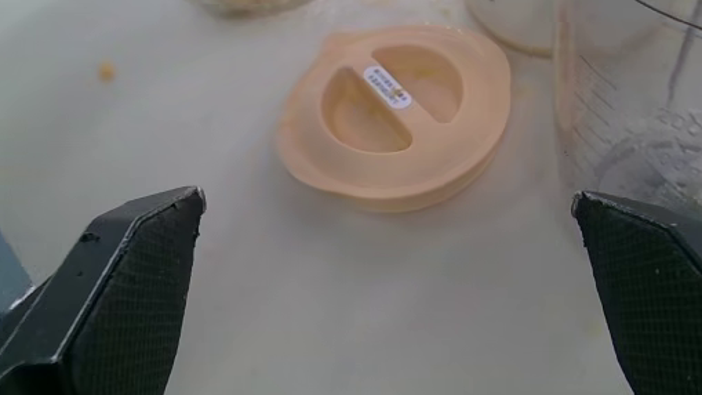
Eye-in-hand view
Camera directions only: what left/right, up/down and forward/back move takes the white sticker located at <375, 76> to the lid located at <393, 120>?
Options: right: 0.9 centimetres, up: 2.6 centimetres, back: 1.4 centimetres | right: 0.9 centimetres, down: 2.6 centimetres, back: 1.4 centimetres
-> right: 0.9 centimetres, down: 2.6 centimetres, back: 1.4 centimetres
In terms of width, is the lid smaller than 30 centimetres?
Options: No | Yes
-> Yes
